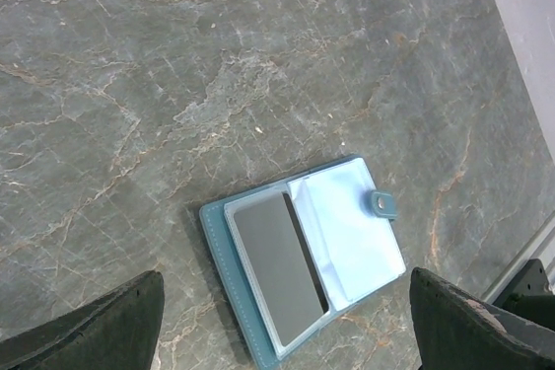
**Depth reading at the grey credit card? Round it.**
11 inches

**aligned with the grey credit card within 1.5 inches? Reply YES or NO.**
NO

